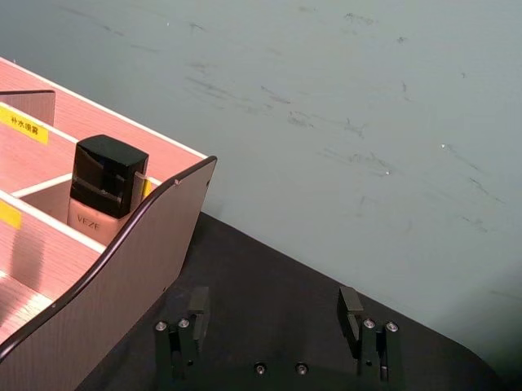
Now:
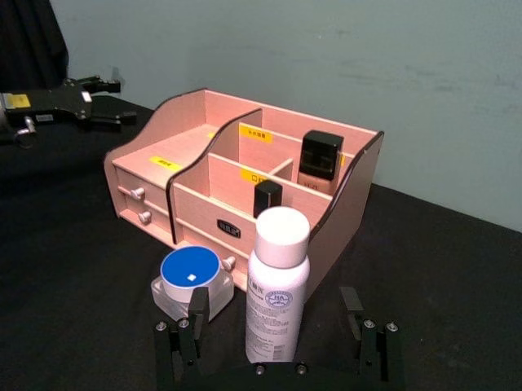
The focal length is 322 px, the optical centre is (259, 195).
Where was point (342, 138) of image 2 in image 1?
[146, 155]
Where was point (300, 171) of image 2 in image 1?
[72, 197]
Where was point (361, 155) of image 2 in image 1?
[170, 186]
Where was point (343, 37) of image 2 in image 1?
[196, 32]
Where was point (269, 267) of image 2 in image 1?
out of view
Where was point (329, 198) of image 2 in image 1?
[101, 250]
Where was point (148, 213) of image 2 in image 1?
out of view
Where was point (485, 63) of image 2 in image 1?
[339, 104]
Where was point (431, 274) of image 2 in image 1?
[253, 350]
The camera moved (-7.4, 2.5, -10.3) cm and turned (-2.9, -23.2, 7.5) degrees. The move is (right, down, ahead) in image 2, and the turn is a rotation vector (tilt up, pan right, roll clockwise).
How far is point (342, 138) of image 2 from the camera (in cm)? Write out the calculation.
Same point in image 1: (146, 155)
Lens distortion: small
Corrected for the turn = (146, 155) rotated by (2.9, 23.2, -7.5) degrees = (275, 147)
Parallax in x = 275 − 342 = -67 px
Pixels from centre = 275 − 259 = 16 px
Depth = (focal length × move right − pixels from centre × move ahead) ÷ parallax = (322 × (-7.4) − 16 × (-10.3)) ÷ (-67) = (-2382.8 − (-164.8)) ÷ (-67) = -2218 ÷ (-67) = 33.1 cm
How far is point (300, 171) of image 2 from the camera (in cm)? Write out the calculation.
Same point in image 1: (72, 197)
Lens distortion: small
Corrected for the turn = (72, 197) rotated by (2.9, 23.2, -7.5) degrees = (220, 195)
Parallax in x = 220 − 300 = -80 px
Pixels from centre = 220 − 259 = -39 px
Depth = (focal length × move right − pixels from centre × move ahead) ÷ parallax = (322 × (-7.4) − (-39) × (-10.3)) ÷ (-80) = (-2382.8 − 401.7) ÷ (-80) = -2784.5 ÷ (-80) = 34.8 cm
